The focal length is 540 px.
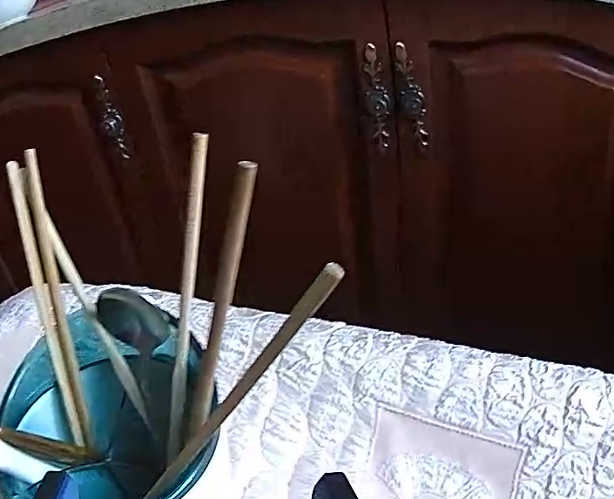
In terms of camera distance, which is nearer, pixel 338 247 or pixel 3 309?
pixel 3 309

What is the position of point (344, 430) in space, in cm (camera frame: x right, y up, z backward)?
(2.7, -11.6, -33.5)

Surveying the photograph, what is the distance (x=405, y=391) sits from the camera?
0.333 metres

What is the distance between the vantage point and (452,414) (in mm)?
319

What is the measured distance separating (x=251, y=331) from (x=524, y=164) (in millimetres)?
504

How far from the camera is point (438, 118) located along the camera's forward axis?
0.693m

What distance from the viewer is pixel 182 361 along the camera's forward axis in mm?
254

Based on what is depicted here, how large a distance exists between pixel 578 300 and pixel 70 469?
790 mm

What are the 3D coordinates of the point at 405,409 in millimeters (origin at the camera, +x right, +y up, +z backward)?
(65, -99, -329)

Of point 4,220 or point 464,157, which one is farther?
point 4,220

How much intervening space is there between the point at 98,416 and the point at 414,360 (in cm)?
20.0

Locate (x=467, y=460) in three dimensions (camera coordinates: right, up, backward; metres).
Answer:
(0.105, -0.124, -0.306)

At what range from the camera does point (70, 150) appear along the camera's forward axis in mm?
823

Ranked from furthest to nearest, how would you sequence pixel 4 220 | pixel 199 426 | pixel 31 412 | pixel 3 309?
pixel 4 220 → pixel 3 309 → pixel 31 412 → pixel 199 426

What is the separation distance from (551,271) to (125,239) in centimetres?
71.5

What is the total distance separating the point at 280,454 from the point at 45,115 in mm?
708

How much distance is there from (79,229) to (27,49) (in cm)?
35.0

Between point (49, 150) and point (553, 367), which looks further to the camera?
point (49, 150)

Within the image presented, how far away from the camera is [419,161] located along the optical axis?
0.734 meters

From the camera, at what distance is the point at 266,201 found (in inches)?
32.39

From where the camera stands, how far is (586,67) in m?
0.605

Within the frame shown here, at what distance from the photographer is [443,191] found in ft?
2.459

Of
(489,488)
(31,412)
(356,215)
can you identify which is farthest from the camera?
(356,215)
